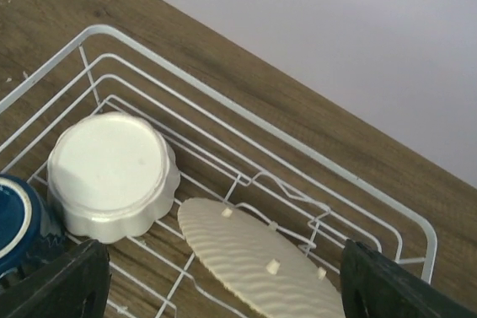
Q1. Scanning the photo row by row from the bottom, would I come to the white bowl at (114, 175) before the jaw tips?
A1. No.

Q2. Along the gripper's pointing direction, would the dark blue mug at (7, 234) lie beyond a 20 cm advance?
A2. No.

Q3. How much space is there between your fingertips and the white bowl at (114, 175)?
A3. The white bowl at (114, 175) is 25 cm away.

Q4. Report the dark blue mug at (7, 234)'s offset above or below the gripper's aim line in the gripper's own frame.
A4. Shift 9 cm down.

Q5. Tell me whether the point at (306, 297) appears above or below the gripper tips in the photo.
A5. In the photo, the point at (306, 297) is below the gripper tips.

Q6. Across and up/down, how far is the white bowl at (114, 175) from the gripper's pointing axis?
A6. Move the gripper 11 cm left and 10 cm down.

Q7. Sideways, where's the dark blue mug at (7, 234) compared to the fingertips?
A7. 16 cm left.

